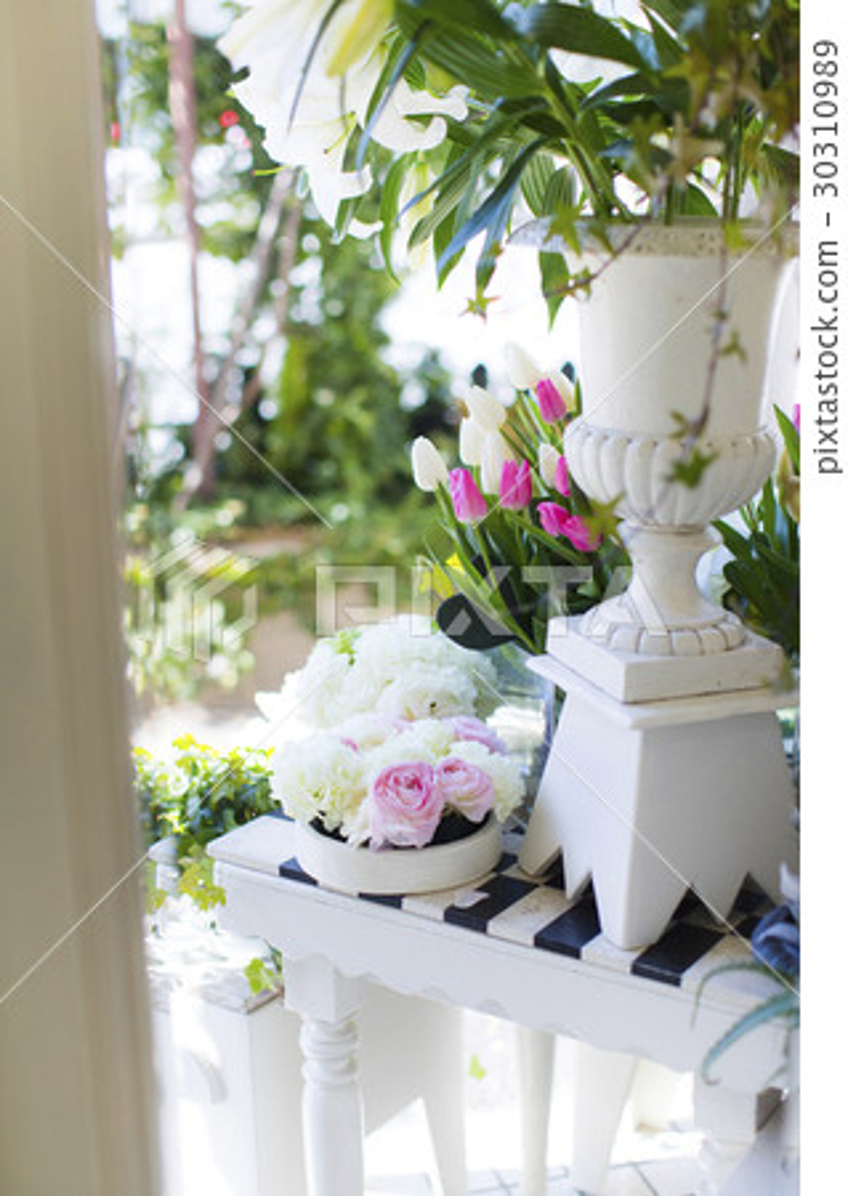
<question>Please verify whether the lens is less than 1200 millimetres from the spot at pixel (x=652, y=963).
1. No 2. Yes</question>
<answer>1.</answer>
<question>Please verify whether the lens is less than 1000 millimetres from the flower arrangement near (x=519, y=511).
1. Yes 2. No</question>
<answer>2.</answer>
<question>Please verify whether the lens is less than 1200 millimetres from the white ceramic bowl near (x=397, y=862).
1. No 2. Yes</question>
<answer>1.</answer>
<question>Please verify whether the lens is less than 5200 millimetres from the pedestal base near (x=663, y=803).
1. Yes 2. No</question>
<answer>1.</answer>
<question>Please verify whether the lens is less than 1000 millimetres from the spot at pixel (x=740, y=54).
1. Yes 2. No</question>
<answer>2.</answer>
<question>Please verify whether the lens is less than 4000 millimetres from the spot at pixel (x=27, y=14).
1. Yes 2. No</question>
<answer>1.</answer>
